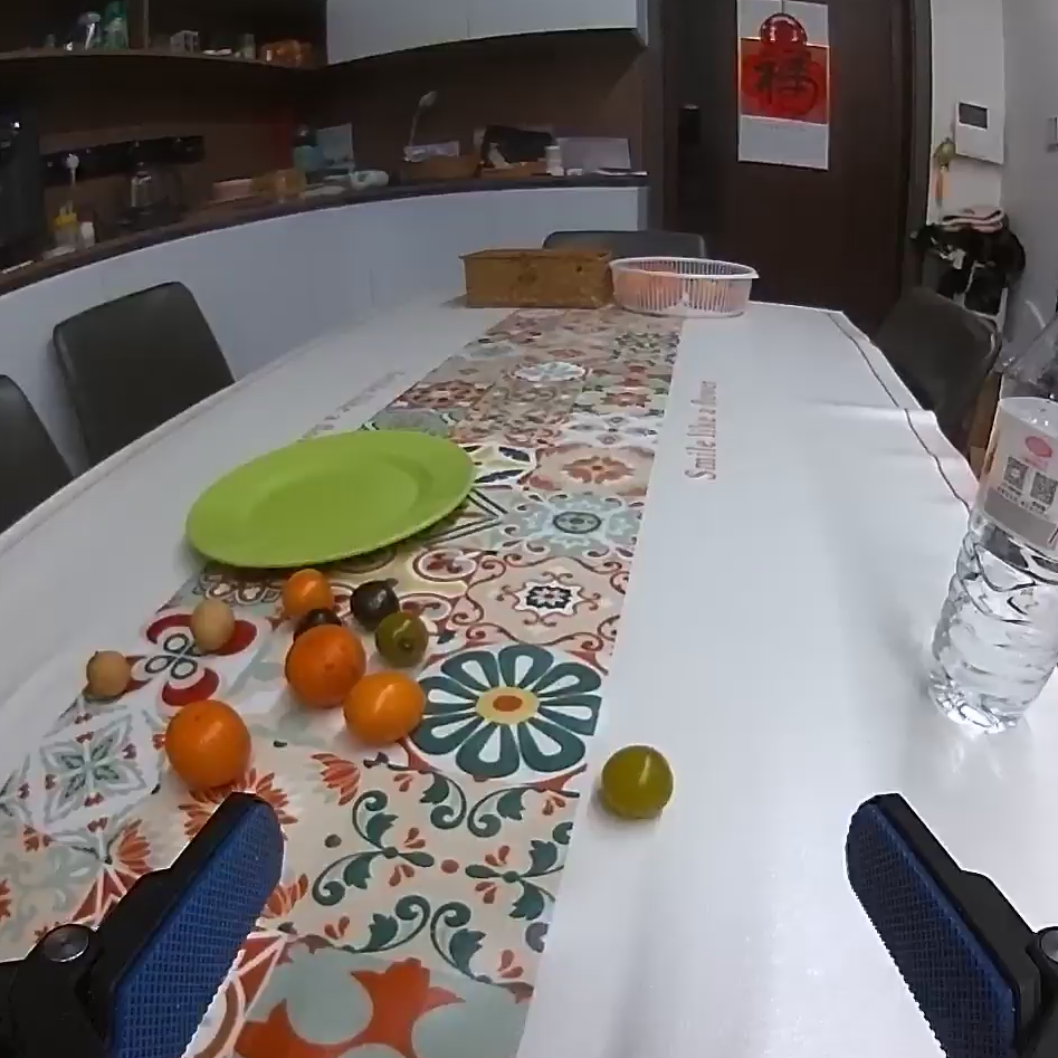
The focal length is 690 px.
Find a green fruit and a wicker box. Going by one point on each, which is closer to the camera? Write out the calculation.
Green fruit: at (639, 778), depth ≈ 26.0 cm
Wicker box: at (514, 273), depth ≈ 113.8 cm
Comparison: 26.0 < 113.8
Closer to the camera: green fruit
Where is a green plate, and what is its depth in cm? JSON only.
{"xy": [316, 501], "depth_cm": 50.6}
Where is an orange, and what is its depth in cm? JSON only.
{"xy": [205, 737], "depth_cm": 26.4}
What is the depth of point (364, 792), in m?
0.280
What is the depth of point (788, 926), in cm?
22.2
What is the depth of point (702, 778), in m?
0.285
